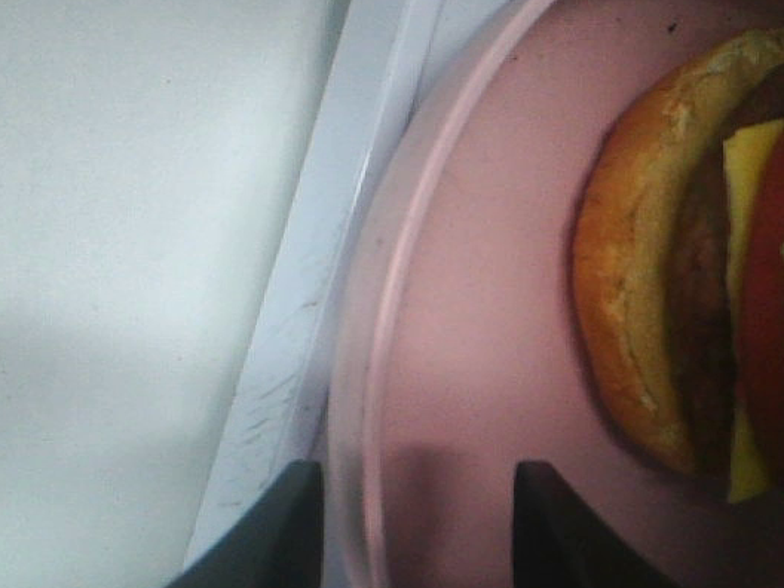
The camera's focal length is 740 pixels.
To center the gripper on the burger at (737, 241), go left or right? right
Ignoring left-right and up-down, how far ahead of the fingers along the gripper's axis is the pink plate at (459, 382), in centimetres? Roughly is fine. 5 cm
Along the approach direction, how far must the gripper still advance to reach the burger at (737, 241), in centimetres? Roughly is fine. 4 cm
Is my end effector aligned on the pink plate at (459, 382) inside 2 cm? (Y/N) Y
